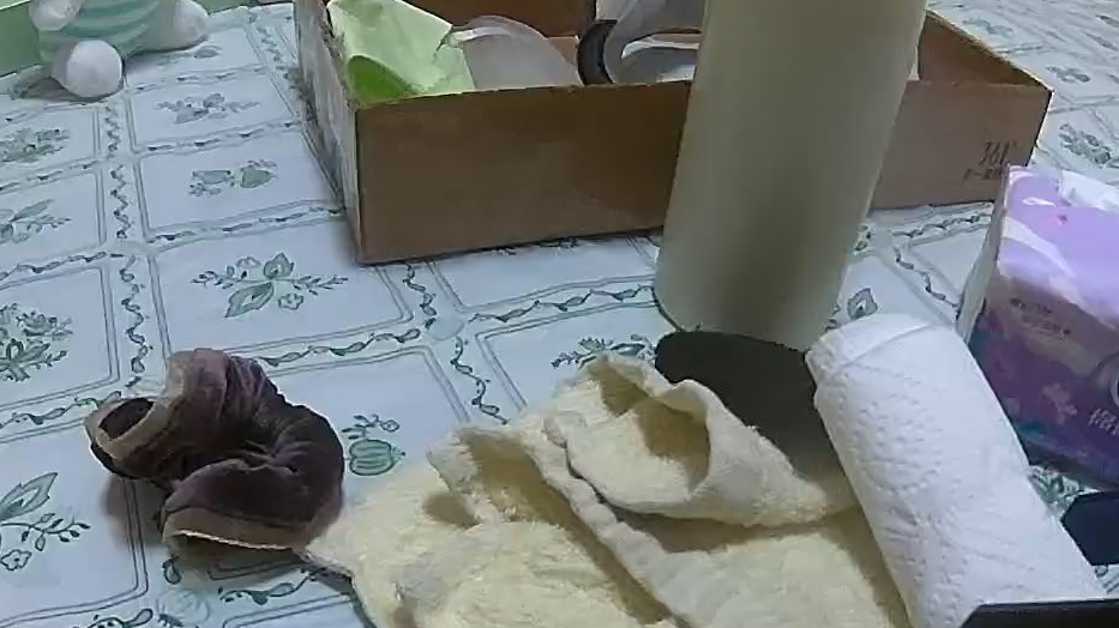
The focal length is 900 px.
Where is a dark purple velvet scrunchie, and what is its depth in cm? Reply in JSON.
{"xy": [220, 469], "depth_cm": 20.9}
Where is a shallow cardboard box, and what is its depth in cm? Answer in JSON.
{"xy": [533, 161], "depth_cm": 30.5}
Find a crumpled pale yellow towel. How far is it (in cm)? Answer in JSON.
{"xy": [619, 581], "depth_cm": 20.0}
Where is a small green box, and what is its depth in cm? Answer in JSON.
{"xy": [2, 25], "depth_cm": 46.3}
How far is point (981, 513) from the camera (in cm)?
16.9
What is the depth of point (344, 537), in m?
0.227
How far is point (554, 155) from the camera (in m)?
0.305
